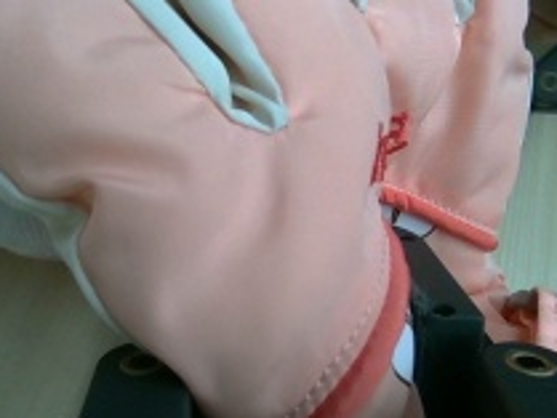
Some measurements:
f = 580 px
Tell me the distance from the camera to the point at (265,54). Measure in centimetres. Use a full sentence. The point at (265,54) sits 6.9 centimeters from the camera.
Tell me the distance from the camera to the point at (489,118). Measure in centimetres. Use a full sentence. The point at (489,118) sits 11.3 centimeters from the camera.
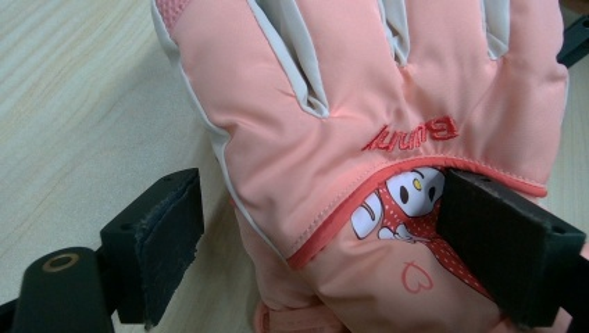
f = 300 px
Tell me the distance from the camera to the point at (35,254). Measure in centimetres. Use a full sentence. The point at (35,254) sits 10.4 centimeters from the camera.
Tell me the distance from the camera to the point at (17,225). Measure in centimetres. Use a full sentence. The point at (17,225) sits 10.5 centimeters from the camera.
